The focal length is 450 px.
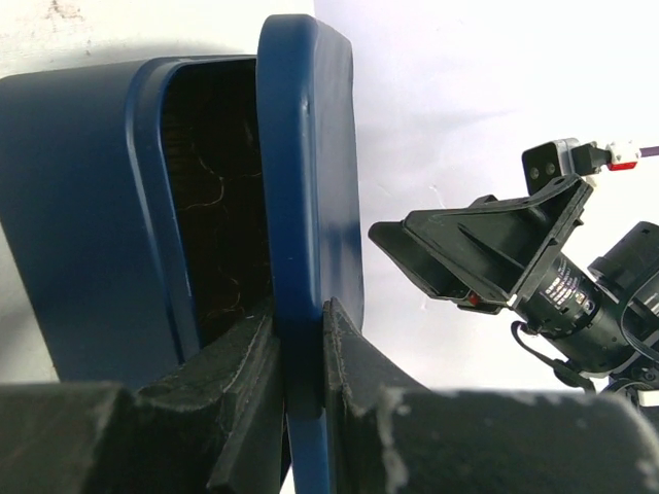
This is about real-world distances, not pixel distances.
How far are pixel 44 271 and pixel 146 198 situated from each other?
0.049 metres

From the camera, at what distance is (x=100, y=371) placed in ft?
0.480

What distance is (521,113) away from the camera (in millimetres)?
475

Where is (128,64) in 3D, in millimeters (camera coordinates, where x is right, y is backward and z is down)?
(-53, -115, -48)

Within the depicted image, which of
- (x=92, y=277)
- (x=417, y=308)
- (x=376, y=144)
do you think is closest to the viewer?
(x=92, y=277)

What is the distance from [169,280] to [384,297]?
536mm

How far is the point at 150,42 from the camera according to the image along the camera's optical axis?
0.644 ft

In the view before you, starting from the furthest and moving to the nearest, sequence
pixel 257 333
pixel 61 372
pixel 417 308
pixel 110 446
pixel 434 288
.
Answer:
pixel 417 308, pixel 434 288, pixel 61 372, pixel 257 333, pixel 110 446

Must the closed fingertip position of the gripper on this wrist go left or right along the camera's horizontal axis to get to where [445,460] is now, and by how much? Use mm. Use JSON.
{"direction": "right", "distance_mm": 17}

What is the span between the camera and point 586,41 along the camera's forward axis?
1.411 ft

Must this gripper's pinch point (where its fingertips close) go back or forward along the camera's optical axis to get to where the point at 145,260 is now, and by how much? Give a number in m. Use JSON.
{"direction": "back", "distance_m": 0.030}

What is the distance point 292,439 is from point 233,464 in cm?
6.5

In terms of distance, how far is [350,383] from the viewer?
76 mm

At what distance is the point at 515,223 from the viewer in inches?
11.40

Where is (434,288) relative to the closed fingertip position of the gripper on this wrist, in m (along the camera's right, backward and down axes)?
(0.093, -0.211, 0.015)

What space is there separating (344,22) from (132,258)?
16.85 inches

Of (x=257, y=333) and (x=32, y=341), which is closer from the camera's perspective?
(x=257, y=333)

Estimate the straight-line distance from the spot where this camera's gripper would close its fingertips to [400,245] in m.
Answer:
0.216

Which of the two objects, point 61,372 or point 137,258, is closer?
point 137,258

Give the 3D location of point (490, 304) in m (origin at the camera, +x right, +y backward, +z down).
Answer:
(0.113, -0.315, 0.040)

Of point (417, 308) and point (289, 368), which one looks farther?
point (417, 308)

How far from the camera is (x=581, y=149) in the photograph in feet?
1.112

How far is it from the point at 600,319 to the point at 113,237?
327 mm

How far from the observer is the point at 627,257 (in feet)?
1.090

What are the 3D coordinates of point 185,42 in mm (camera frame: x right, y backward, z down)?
(-72, -222, -103)

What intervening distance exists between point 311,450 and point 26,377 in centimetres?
9.6

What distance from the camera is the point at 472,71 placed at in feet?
1.527
